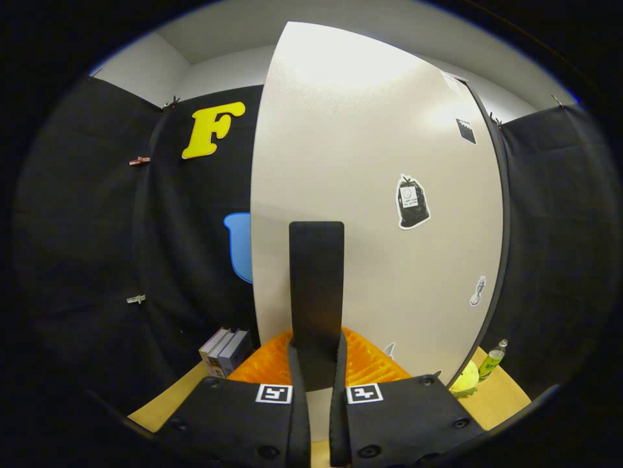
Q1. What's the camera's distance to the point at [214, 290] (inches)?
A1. 29.6 in

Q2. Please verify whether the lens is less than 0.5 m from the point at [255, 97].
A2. no

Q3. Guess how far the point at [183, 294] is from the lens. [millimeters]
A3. 747 mm

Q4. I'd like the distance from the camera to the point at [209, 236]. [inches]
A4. 29.6 in

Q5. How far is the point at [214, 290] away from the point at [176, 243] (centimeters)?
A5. 26.7 cm

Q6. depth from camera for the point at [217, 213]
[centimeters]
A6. 75.1 cm

